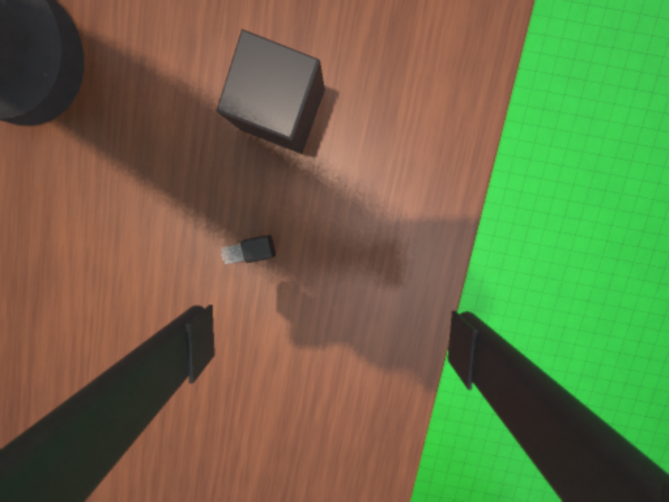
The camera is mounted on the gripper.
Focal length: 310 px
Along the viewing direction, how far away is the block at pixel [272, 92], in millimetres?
164 millimetres.

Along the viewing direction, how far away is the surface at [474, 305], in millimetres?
906 millimetres.

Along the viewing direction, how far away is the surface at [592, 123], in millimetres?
830 millimetres.

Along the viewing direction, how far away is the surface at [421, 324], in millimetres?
223 millimetres.

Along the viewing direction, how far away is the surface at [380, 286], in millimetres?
221 millimetres.

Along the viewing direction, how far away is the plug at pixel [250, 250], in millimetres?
206 millimetres.

